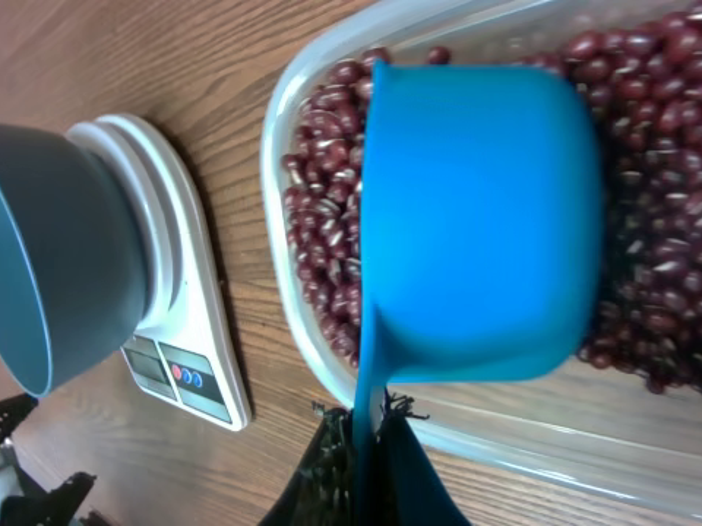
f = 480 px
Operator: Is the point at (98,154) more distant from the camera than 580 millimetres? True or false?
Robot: False.
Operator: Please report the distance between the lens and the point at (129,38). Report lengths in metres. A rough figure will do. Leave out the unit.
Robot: 0.32
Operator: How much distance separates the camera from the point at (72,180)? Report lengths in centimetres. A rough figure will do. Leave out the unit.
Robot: 26
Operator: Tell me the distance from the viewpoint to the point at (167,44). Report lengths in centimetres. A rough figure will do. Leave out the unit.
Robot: 29
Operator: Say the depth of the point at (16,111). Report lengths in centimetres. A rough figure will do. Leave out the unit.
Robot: 49
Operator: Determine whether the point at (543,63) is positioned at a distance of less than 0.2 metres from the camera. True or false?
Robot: True.
